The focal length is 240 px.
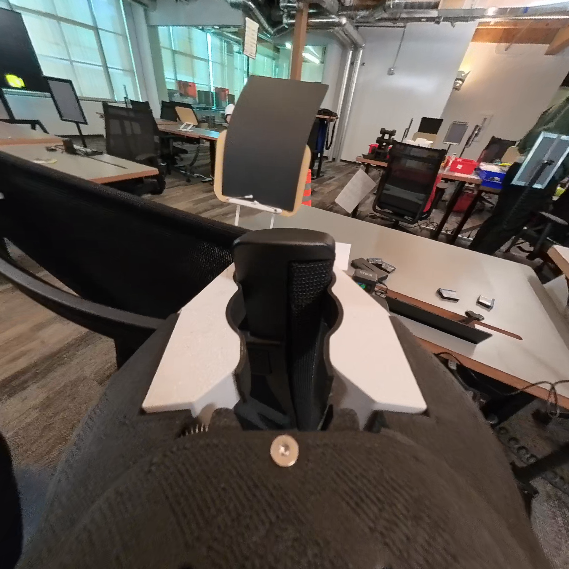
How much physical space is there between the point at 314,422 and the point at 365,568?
6.01 inches

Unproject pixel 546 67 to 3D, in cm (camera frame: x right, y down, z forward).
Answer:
(501.3, -415.7, 456.5)

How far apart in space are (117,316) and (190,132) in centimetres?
419.3

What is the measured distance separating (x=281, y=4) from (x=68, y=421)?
666.6cm

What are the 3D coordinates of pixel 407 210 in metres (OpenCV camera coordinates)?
(1.211, -0.728, 2.342)

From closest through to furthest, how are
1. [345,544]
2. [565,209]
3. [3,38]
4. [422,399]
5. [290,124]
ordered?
[345,544], [422,399], [290,124], [565,209], [3,38]

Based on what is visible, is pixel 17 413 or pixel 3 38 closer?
pixel 17 413

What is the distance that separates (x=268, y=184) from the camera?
810mm

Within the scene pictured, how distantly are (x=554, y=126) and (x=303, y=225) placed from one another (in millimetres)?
1987

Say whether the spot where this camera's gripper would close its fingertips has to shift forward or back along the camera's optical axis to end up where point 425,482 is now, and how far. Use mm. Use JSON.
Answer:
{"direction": "back", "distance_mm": 107}

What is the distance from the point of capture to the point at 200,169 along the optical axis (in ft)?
14.53

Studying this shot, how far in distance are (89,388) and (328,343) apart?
144.7 centimetres

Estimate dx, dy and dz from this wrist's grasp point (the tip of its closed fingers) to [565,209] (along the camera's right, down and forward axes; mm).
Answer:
(2222, -575, 1736)

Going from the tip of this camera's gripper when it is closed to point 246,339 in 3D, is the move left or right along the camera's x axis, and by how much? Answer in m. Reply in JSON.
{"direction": "left", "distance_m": 0.023}

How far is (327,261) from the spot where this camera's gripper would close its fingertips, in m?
0.05

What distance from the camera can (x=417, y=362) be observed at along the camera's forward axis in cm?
7.3

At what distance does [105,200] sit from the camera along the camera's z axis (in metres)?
0.19

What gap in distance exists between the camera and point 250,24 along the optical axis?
284.7cm

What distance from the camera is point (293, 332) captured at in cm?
12.4

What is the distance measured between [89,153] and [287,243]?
2.63m

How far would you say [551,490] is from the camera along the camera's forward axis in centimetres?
97.2

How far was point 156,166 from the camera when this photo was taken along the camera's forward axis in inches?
79.42

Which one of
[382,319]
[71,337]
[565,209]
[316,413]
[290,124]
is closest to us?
[382,319]

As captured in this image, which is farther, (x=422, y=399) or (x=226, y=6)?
(x=226, y=6)

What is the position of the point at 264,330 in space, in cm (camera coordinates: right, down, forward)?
(-1.1, 2.5, 13.1)

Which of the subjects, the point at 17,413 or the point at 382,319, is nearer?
the point at 382,319

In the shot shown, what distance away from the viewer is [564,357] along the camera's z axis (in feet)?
2.04
